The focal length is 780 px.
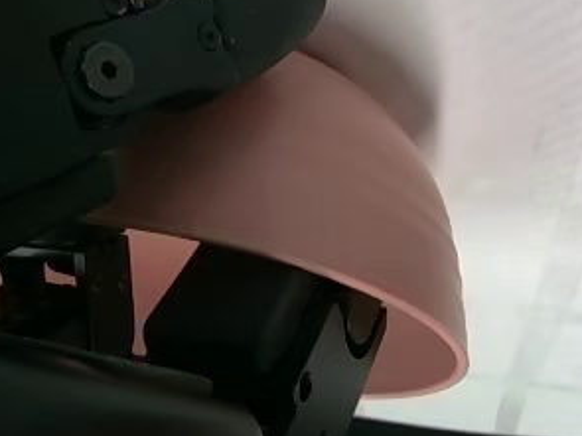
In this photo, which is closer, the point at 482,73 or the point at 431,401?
the point at 482,73

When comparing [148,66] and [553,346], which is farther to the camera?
[553,346]

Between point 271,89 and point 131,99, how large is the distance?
0.134 feet

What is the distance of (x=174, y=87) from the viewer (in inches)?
3.86

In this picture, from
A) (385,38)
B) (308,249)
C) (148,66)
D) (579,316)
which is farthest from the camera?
(579,316)

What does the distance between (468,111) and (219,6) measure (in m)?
0.10

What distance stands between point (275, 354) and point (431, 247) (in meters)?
0.04

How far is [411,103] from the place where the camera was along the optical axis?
184mm

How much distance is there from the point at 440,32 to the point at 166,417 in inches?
4.32

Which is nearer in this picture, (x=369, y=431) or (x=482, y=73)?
(x=482, y=73)

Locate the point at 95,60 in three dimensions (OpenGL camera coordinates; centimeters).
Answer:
(-2.2, 1.8, -8.8)

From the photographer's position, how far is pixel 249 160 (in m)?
0.12

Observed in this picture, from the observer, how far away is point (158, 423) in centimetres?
7.6

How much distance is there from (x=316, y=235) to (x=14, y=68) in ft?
0.17

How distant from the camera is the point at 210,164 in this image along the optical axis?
119 mm

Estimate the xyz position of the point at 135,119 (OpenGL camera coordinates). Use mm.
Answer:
(-19, 12, -95)

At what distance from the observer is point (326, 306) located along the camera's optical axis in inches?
4.73

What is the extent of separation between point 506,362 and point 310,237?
0.833 ft

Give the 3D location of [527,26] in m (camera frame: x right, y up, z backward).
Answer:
(0.047, 0.038, -0.153)

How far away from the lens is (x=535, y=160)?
7.73 inches

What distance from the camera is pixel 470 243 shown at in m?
0.25

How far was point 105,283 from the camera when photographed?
123 mm

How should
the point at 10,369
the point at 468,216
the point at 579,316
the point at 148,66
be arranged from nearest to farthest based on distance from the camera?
the point at 10,369
the point at 148,66
the point at 468,216
the point at 579,316
